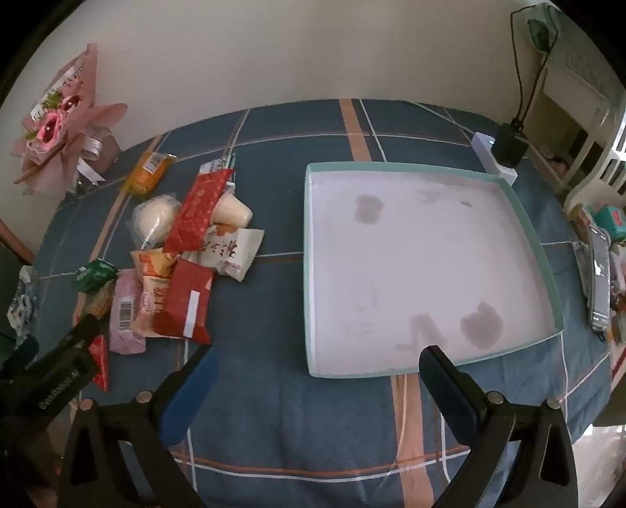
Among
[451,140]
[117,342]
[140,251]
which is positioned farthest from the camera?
[451,140]

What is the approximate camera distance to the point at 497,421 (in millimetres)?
48

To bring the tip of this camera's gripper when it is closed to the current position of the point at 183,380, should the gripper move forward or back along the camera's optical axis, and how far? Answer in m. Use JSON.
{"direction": "back", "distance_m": 0.058}

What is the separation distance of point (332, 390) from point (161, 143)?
1.869ft

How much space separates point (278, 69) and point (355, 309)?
0.47m

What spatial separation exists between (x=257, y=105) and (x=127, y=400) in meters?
0.56

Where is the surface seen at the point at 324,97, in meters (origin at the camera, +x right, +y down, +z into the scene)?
(0.015, -0.377, 0.410)

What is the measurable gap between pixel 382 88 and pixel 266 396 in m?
0.57

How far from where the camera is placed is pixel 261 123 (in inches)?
14.79

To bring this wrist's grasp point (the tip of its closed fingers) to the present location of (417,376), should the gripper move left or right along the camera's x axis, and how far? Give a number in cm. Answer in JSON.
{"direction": "right", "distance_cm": 8.8}

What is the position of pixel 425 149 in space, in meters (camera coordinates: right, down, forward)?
(0.176, -0.205, 0.324)

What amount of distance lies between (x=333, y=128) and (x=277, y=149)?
0.11 m

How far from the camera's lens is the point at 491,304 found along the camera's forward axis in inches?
8.21

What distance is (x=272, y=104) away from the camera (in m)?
0.41

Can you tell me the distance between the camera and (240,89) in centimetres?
37.3

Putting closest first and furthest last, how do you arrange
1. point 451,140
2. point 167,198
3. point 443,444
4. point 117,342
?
point 443,444 < point 117,342 < point 167,198 < point 451,140

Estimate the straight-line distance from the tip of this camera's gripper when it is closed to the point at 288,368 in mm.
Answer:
86

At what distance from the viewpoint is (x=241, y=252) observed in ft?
0.77

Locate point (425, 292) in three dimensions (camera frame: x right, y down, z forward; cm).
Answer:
(10.6, 1.7, 22.0)

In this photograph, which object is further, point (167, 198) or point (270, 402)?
point (167, 198)

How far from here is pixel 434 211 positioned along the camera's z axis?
26.3cm

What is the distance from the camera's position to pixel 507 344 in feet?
0.62

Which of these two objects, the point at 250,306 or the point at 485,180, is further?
the point at 485,180

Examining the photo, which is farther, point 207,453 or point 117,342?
point 117,342

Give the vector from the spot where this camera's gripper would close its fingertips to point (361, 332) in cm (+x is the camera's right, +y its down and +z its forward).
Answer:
(3.8, 1.5, 7.8)

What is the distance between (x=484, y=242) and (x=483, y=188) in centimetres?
9.5

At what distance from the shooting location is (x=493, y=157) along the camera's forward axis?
11.06 inches
